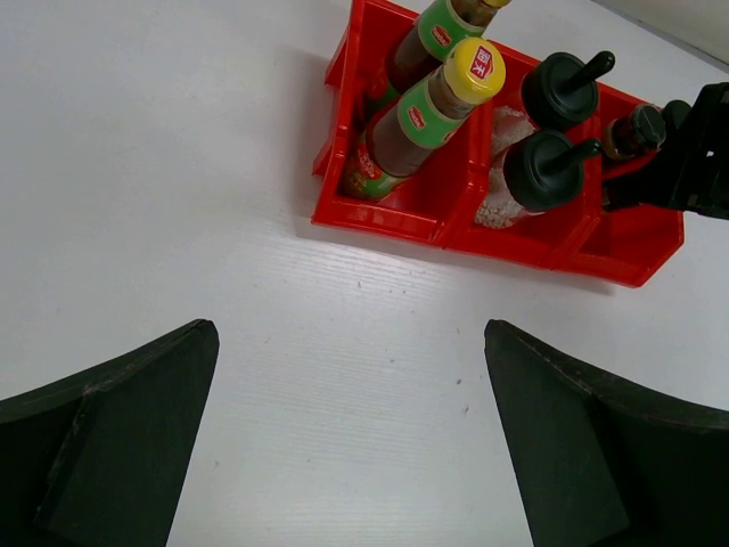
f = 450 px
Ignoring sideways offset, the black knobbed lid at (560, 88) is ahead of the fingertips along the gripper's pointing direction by 0.267 m.
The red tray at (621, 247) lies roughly 0.445 m from the fingertips.
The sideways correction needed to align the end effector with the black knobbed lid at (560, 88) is 0.165 m to the right.
